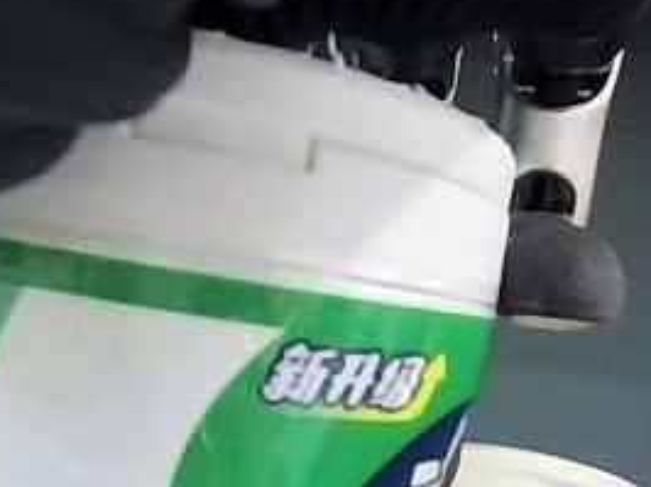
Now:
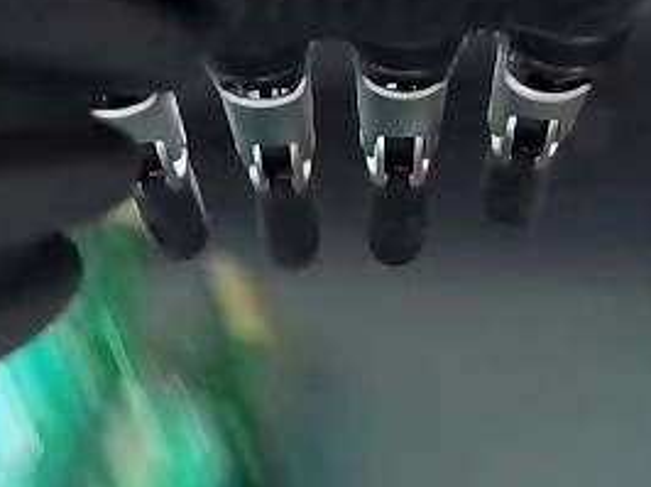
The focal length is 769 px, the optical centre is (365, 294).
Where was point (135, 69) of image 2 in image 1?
on the gripper
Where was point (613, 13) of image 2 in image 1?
on the gripper
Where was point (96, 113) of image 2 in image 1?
on the gripper
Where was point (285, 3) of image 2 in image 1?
on the gripper
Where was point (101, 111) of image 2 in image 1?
on the gripper
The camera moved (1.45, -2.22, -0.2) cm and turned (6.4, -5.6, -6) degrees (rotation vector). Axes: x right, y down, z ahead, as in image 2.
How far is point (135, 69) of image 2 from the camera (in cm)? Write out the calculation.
In image 1: it moves with the camera, so can't triangulate
Depth ≈ 6.2 cm
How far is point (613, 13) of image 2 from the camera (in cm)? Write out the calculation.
In image 1: it moves with the camera, so can't triangulate
Depth ≈ 8.4 cm
